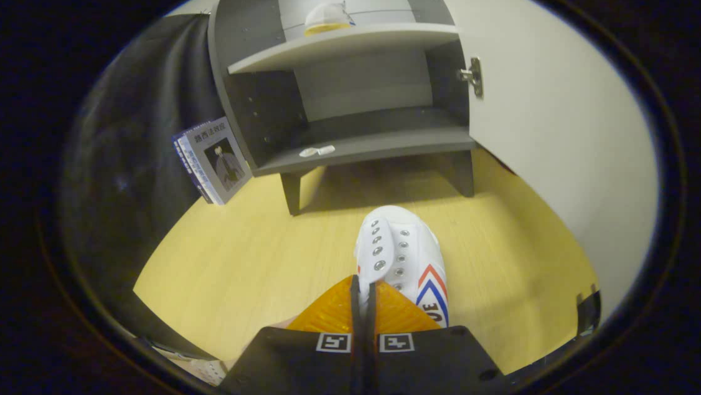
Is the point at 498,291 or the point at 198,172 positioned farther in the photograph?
the point at 198,172

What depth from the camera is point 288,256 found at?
0.300 m

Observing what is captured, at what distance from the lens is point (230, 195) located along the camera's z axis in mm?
521

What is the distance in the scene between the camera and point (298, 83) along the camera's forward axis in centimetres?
43.5

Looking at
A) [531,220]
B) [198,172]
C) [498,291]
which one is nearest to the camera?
[498,291]

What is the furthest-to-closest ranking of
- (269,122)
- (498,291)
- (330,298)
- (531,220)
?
(269,122), (531,220), (498,291), (330,298)

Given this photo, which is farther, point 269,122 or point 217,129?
point 217,129

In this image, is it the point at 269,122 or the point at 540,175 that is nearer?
the point at 540,175

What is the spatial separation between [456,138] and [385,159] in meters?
0.255

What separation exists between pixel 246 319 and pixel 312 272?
0.135 meters

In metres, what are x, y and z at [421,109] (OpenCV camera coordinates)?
(0.164, -0.243, 0.425)

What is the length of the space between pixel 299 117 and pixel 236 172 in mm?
270

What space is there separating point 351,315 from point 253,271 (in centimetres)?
25.9

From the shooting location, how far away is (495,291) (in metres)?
0.170

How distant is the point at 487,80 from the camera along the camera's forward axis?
14.9cm

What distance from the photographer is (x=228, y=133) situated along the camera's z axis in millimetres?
496

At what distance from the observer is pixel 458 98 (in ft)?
0.932

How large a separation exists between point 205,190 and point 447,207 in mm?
614

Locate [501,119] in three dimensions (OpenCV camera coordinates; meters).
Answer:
(0.157, -0.096, 0.157)

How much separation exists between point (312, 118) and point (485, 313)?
1.919 feet

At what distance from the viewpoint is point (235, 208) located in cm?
47.0

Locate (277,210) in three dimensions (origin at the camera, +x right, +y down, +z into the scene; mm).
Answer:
(-155, 32, 412)

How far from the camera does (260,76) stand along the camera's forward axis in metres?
0.278
